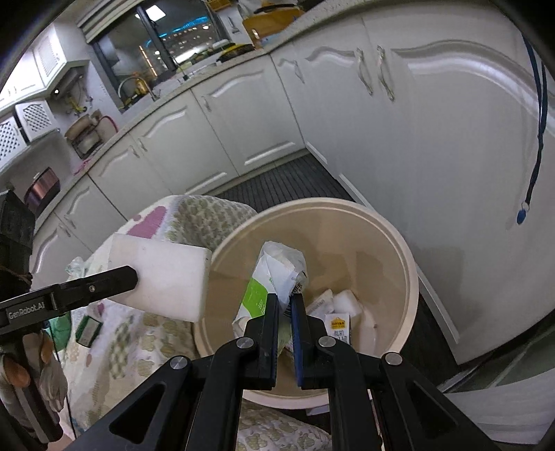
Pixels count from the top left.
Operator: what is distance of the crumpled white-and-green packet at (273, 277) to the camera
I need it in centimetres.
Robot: ~12.8 cm
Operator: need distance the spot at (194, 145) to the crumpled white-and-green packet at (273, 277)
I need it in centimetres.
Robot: ~126.8 cm
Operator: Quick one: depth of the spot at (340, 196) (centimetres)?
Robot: ~93.8 cm
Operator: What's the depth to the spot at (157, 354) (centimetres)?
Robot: ~15.5 cm
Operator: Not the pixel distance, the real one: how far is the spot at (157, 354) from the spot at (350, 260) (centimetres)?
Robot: ~31.0 cm
